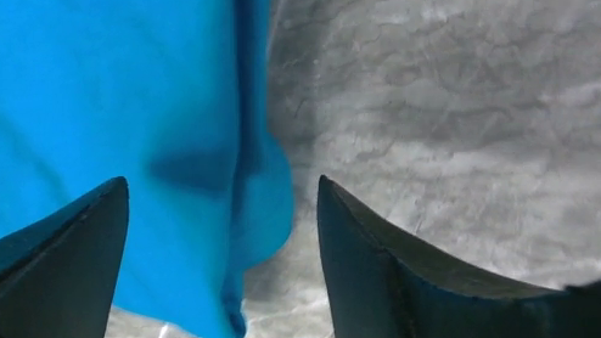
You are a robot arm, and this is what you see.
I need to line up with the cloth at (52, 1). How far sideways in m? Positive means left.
+0.05
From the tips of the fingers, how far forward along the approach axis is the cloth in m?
0.04
